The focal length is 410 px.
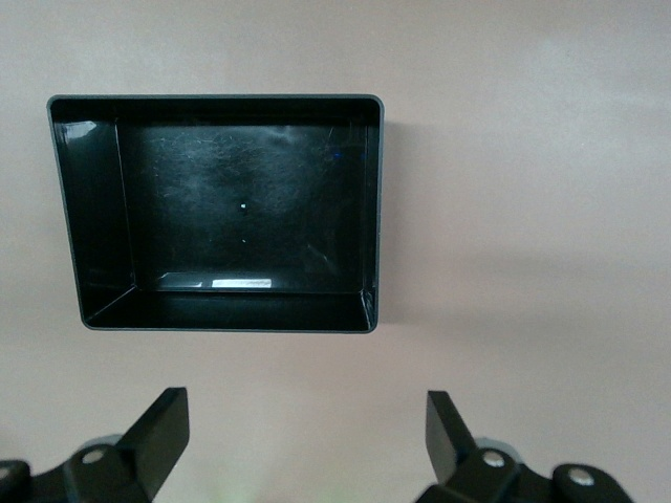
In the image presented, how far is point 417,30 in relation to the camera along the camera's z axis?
448mm

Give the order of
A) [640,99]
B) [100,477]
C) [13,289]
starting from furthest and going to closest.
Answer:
[13,289]
[640,99]
[100,477]

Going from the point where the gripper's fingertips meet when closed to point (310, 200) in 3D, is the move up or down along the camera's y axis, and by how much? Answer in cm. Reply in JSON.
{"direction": "up", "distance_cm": 12.3}

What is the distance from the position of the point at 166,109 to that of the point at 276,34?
0.488 feet

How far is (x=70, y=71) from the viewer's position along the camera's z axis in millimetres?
467

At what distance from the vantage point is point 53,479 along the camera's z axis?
10.4 cm

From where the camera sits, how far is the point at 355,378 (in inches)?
21.62

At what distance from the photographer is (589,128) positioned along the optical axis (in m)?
0.468

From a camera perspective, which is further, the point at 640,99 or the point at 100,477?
the point at 640,99

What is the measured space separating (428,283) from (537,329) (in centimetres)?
15.8

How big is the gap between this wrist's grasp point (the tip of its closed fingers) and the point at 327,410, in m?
0.428

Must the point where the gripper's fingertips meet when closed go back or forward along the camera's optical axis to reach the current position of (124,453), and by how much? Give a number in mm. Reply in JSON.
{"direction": "back", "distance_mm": 51}

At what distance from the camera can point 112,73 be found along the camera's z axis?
1.531ft

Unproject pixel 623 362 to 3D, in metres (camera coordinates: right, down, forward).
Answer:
(0.379, 0.145, 0.534)

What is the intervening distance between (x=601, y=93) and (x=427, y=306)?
0.319m

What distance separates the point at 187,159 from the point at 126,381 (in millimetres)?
321

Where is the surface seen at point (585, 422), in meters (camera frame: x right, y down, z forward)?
(0.342, 0.235, 0.555)

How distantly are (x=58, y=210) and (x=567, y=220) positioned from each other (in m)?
0.633

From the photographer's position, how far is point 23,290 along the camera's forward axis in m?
0.531

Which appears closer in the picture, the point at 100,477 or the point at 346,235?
the point at 100,477

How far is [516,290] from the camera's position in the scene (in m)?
0.515

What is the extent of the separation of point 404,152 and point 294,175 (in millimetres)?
134

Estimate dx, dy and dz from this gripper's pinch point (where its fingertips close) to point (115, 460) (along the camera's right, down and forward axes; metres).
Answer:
(-0.048, -0.005, -0.057)

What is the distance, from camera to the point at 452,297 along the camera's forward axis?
0.519 meters

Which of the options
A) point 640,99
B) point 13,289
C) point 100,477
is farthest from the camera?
point 13,289

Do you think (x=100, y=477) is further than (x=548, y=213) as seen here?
No

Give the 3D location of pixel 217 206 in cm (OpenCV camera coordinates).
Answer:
(-14.8, -5.7, 49.8)
